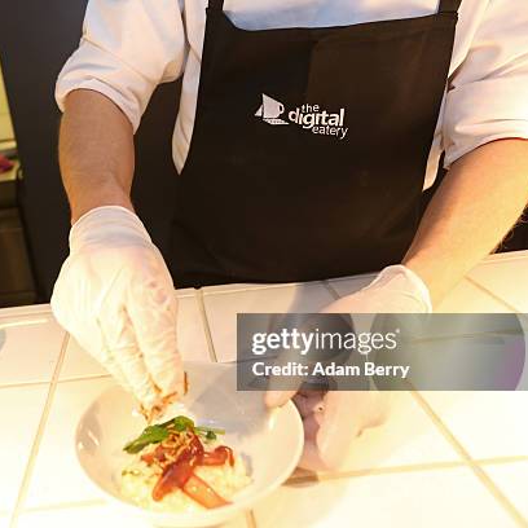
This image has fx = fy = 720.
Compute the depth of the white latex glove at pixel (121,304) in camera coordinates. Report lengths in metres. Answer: 0.654
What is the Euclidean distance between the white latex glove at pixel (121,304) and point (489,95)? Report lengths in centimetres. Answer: 53.7
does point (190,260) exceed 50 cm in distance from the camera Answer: Yes
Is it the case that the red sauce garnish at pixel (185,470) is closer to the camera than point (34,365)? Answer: Yes
